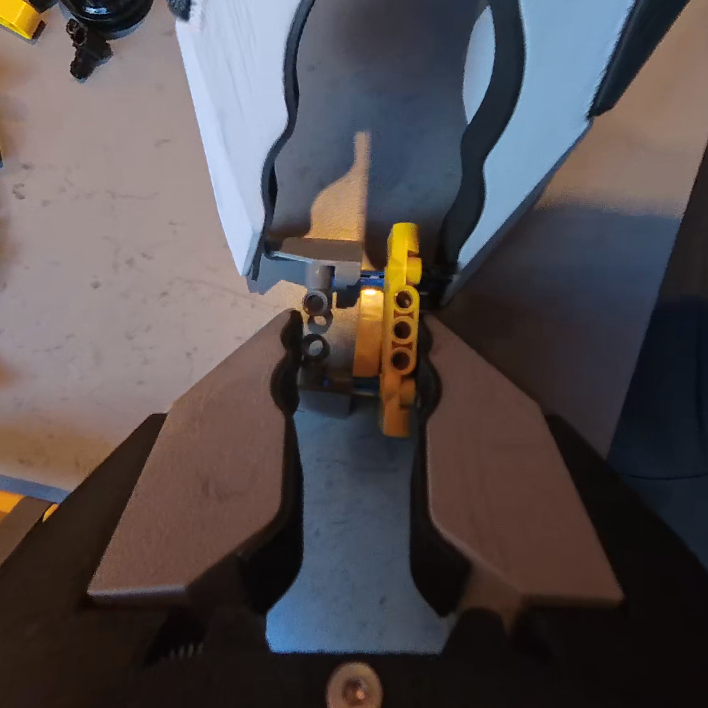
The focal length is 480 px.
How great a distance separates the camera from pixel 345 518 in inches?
6.11

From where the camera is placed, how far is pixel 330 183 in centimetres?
15.7

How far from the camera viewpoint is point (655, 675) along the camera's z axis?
0.176ft

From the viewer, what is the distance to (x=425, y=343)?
0.120 meters

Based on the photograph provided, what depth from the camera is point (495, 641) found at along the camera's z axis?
0.185 ft

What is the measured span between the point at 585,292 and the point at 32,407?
18.5 centimetres

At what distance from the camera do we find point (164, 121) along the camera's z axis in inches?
6.21

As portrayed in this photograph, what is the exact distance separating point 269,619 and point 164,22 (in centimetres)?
19.8

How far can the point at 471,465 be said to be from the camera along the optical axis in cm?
8.1

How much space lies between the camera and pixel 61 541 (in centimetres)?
6.9

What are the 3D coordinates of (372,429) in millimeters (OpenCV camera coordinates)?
(6, 25, 156)

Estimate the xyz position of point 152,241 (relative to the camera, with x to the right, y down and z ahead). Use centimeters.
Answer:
(-6.6, -3.6, 15.7)

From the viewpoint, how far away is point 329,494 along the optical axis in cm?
15.5

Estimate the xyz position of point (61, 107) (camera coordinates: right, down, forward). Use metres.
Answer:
(-0.095, -0.080, 0.158)
